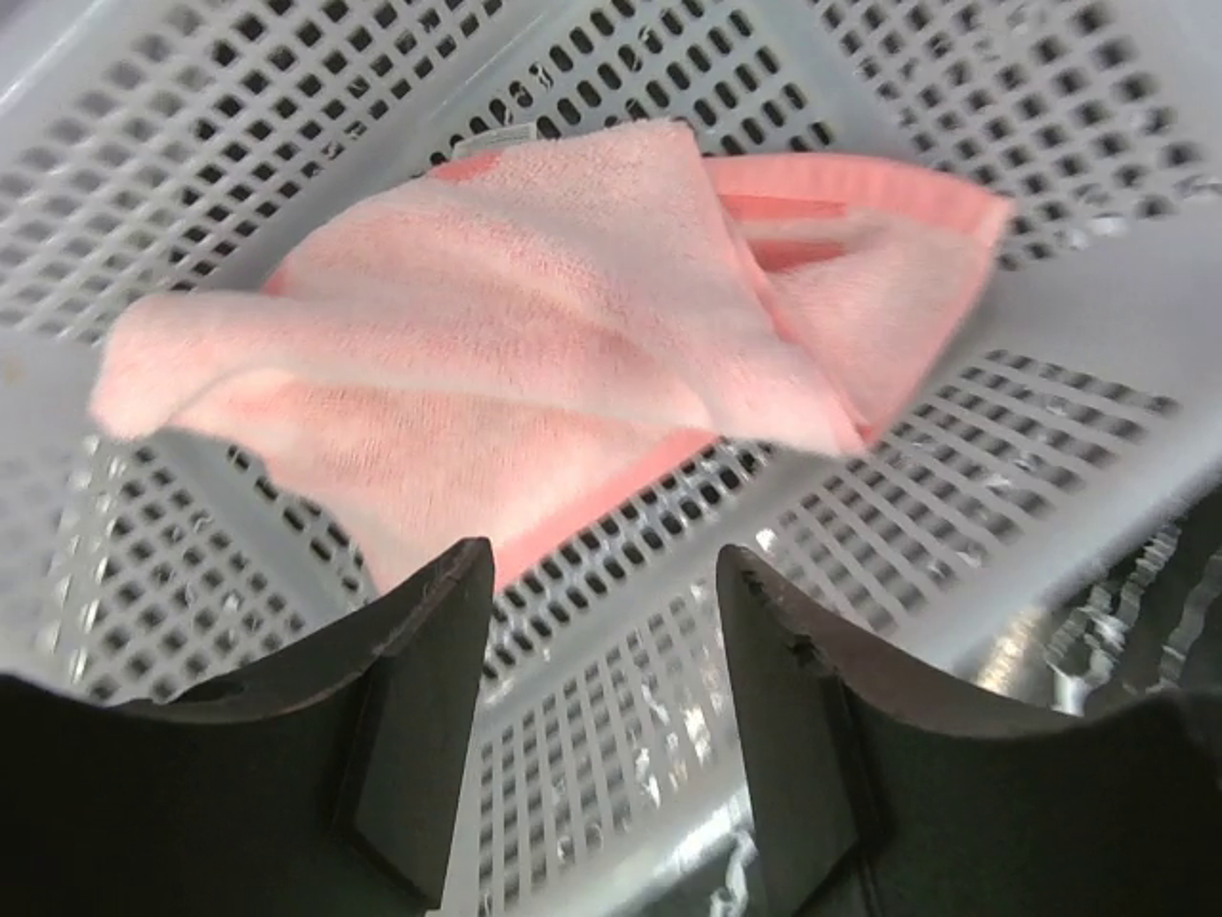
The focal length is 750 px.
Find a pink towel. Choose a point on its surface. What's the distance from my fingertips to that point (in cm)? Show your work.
Where the fingertips would meet: pixel (604, 562), depth ≈ 14.9 cm
Pink towel: pixel (524, 329), depth ≈ 22.4 cm
Ahead = object depth − fingertip depth = 22.4 − 14.9 = 7.5 cm
Right of the fingertips ≈ -2.5 cm
Down from the fingertips ≈ -6.0 cm
Straight-line distance = √(ahead² + right² + down²) = √(7.5² + (-2.5)² + (-6.0)²) = 9.9 cm
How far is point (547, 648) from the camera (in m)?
0.294
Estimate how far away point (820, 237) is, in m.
0.264
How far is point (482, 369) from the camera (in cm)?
22.0
